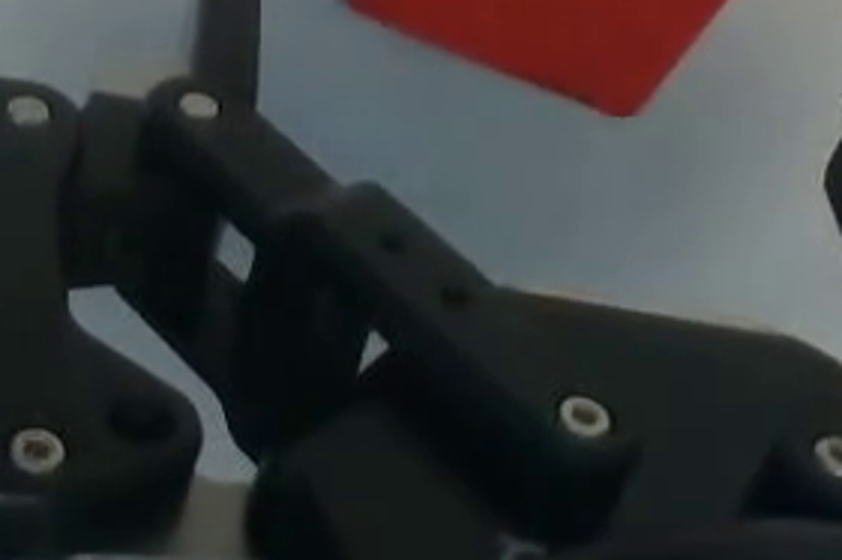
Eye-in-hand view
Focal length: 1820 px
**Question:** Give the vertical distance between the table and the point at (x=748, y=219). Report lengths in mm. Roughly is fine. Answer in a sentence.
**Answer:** It's 0 millimeters up.

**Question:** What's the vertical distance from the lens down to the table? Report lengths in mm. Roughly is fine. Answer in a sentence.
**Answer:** The camera is at 260 millimeters.

